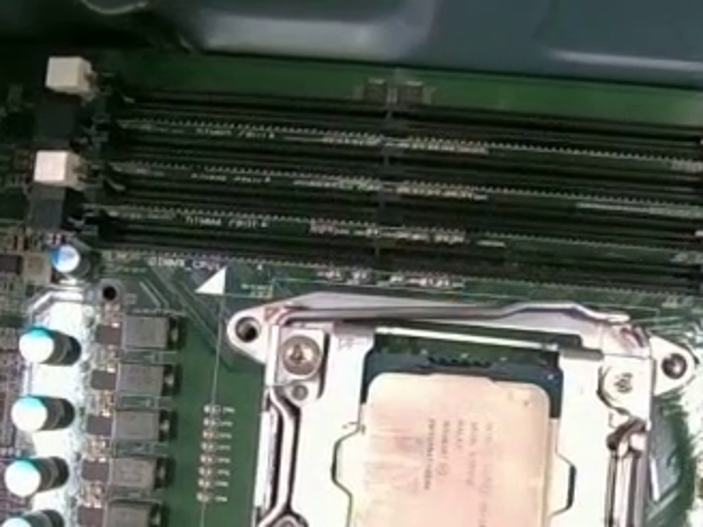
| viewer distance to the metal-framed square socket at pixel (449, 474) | 17.6 cm |
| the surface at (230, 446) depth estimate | 18.6 cm |
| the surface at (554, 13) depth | 17.6 cm |
